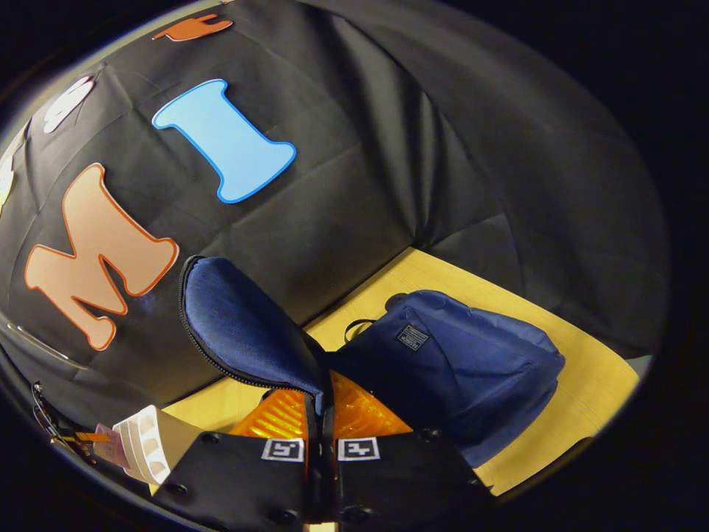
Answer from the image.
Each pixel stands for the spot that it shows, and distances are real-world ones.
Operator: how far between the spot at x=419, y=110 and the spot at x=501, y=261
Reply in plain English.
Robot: Between the spot at x=419, y=110 and the spot at x=501, y=261, the distance is 44.6 cm.
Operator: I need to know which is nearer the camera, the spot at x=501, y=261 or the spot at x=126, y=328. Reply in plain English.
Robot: Out of the spot at x=501, y=261 and the spot at x=126, y=328, closest to the camera is the spot at x=126, y=328.
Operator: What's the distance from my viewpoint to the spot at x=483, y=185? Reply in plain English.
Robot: The spot at x=483, y=185 sits 47.0 cm from the camera.
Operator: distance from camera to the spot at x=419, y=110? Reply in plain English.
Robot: The distance between the lens and the spot at x=419, y=110 is 38.0 cm.
